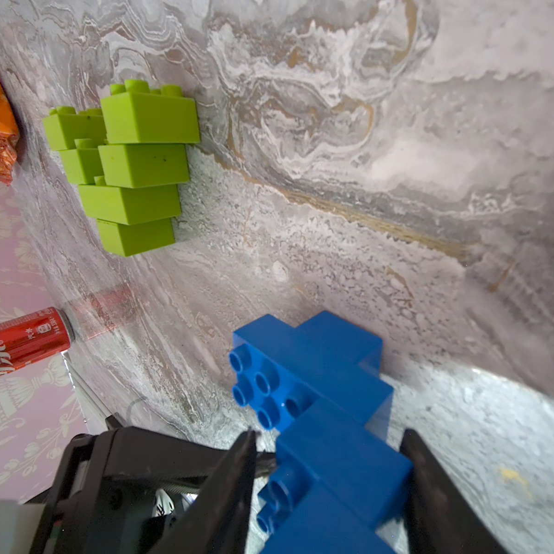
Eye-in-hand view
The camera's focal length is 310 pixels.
[request] From the wrist camera view, how far is the smaller blue lego brick seen at (321, 529) from the fingertips? (in cm) Return JSON.
[reply] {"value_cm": 3}
